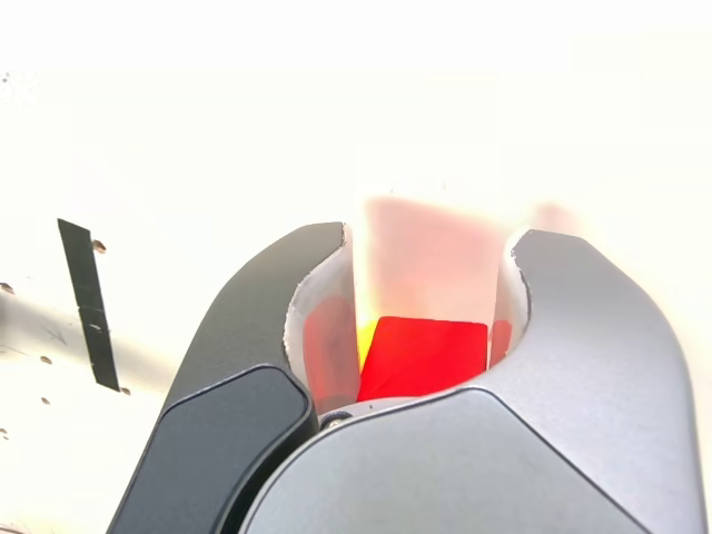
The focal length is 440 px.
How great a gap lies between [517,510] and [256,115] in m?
0.156

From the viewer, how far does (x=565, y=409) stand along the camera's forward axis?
58 mm

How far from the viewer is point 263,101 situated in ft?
0.535

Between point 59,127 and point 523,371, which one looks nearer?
point 523,371

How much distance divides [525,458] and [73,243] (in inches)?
10.04

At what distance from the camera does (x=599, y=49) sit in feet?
0.417

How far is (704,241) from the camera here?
15.1 centimetres

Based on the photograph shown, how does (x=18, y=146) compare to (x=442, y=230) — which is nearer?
(x=442, y=230)

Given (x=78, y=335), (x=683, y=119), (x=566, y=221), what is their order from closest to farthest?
1. (x=683, y=119)
2. (x=566, y=221)
3. (x=78, y=335)

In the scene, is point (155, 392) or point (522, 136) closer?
point (522, 136)

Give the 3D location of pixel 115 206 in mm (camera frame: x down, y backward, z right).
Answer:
(-30, -213, -117)

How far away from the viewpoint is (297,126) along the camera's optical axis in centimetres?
16.5

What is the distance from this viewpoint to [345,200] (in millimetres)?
178

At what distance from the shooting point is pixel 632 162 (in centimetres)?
14.2

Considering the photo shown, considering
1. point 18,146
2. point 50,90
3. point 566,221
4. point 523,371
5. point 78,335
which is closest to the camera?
point 523,371

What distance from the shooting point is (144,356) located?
28.3 centimetres

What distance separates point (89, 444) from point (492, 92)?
1.428ft

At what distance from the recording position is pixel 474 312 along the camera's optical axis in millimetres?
194

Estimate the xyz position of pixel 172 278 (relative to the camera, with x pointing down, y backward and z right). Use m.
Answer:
(0.006, -0.232, -0.096)

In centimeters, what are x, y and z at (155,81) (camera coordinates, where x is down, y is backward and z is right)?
(-7.3, -16.9, -7.8)

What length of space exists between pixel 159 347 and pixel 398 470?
0.255 meters

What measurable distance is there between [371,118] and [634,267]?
11.4 centimetres

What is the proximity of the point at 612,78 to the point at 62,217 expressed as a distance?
9.93 inches
